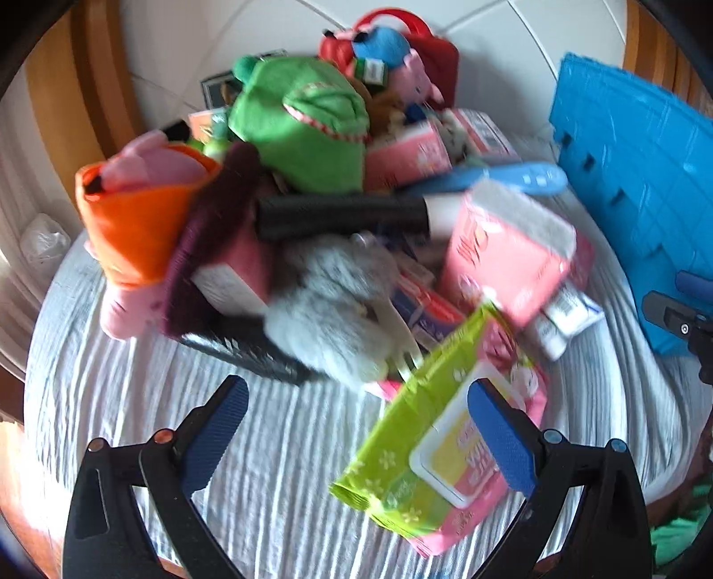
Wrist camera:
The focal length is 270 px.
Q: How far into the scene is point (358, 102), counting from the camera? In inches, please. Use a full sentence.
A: The camera is separated from point (358, 102) by 9.5 inches.
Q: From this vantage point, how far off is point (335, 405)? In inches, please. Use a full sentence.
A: The estimated depth of point (335, 405) from the camera is 7.7 inches.
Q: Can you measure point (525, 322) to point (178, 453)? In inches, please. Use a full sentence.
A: The real-world distance between point (525, 322) and point (178, 453) is approximately 9.1 inches.
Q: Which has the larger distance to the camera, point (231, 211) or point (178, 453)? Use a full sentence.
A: Between point (231, 211) and point (178, 453), the greater distance from the camera belongs to point (231, 211).
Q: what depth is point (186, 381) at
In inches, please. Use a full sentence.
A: Point (186, 381) has a depth from the camera of 8.1 inches.
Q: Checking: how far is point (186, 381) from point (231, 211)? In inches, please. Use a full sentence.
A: The real-world distance between point (186, 381) and point (231, 211) is approximately 6.0 inches.
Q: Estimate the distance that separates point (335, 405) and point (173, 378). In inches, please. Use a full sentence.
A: distance from point (335, 405) to point (173, 378) is roughly 6.0 inches
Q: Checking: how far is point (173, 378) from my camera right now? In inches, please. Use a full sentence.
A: The camera is separated from point (173, 378) by 8.1 inches.
